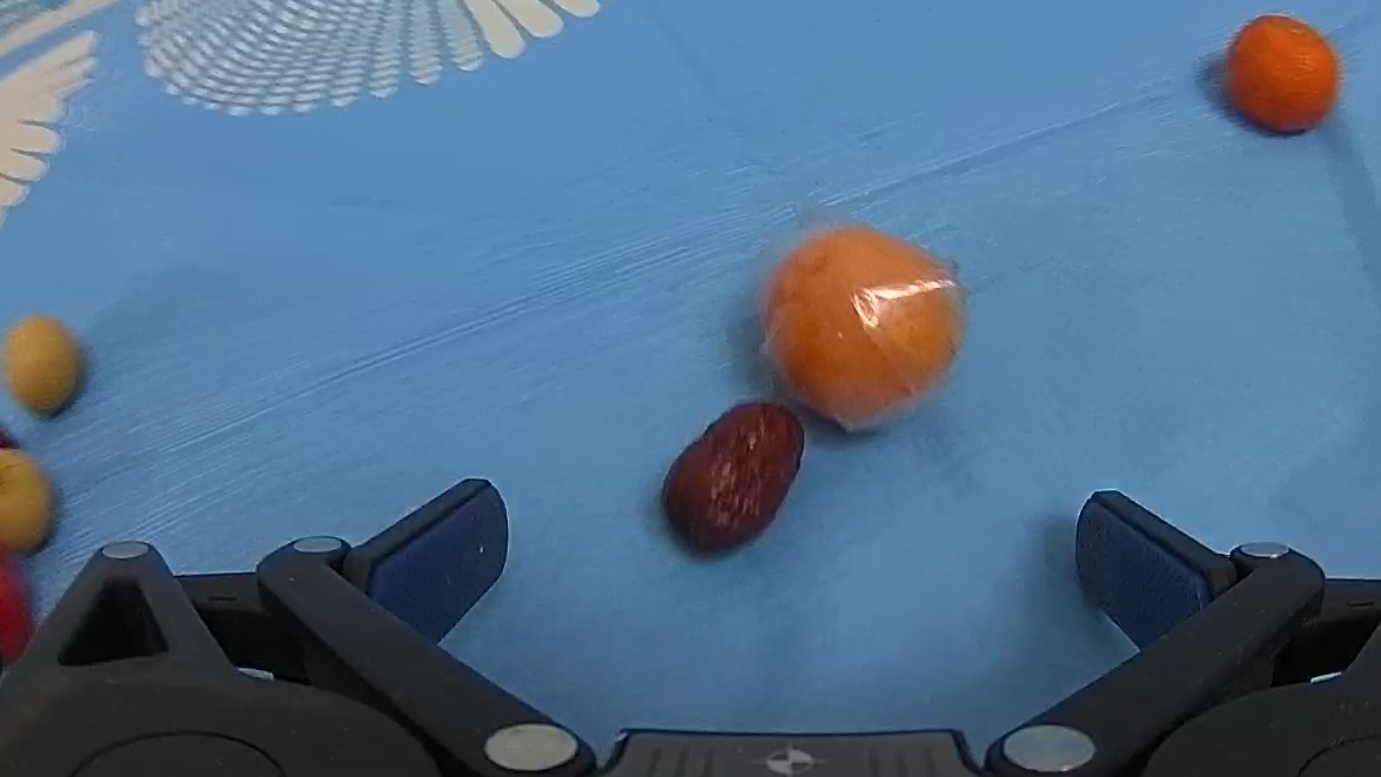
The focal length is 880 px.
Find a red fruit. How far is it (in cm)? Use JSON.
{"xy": [725, 488], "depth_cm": 14.9}
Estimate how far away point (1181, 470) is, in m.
0.16
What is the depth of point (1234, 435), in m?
0.16
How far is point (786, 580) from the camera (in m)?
0.15
